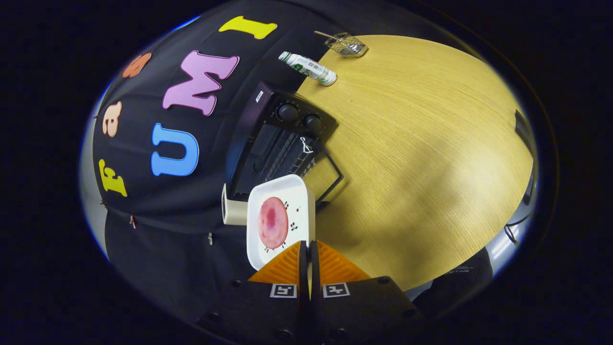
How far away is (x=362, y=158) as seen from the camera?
31.2cm

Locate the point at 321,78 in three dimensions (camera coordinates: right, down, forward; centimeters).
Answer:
(3.4, -35.6, 39.1)

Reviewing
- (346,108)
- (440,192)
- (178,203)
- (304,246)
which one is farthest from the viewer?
(178,203)

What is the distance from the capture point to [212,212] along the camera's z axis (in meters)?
0.891

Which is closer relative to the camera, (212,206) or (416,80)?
(416,80)

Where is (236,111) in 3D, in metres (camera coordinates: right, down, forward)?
(-0.365, -0.379, 0.643)

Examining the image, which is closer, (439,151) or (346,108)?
(439,151)

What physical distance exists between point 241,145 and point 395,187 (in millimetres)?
339

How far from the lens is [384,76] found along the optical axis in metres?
0.267

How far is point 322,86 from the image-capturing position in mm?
452

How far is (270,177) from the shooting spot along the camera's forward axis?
44.4 centimetres

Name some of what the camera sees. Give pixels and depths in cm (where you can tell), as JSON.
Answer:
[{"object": "round pink food", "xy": [272, 223], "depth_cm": 20.6}, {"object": "white plate", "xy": [280, 191]}, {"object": "toaster oven", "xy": [282, 143]}]

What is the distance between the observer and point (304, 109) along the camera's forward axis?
0.302 metres

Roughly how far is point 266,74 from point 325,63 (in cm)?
30.1

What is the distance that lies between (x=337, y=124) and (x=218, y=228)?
110.7 centimetres

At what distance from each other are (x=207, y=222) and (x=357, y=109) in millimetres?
1148

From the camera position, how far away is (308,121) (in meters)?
0.317

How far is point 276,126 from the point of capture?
1.005ft
